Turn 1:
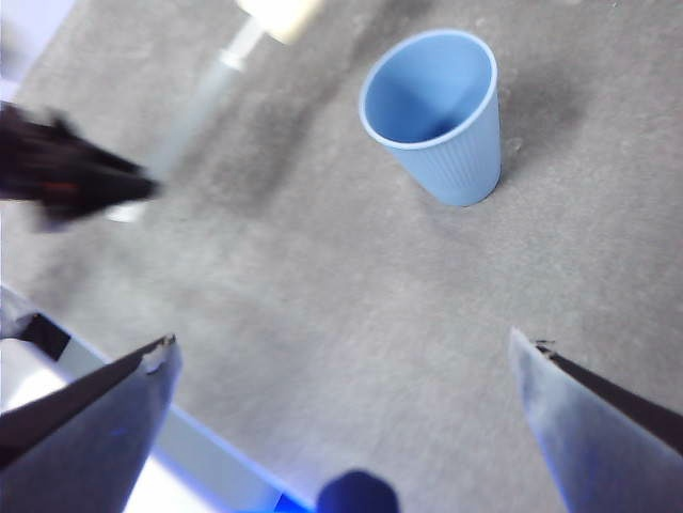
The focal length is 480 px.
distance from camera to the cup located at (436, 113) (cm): 35.1
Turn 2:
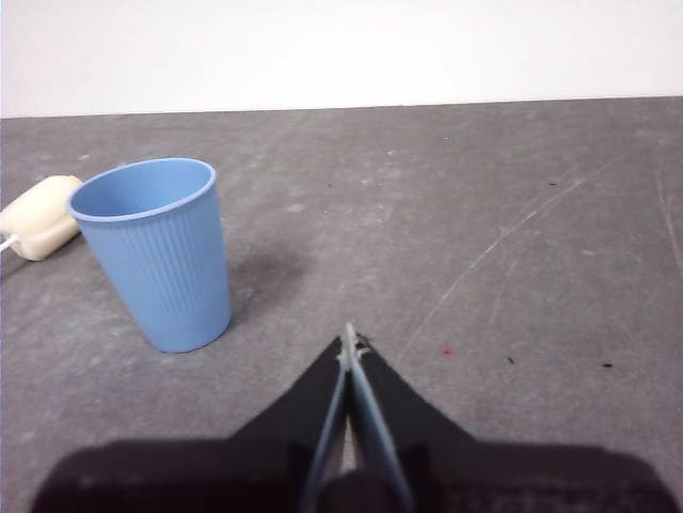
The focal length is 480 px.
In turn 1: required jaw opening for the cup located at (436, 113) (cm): 8.1
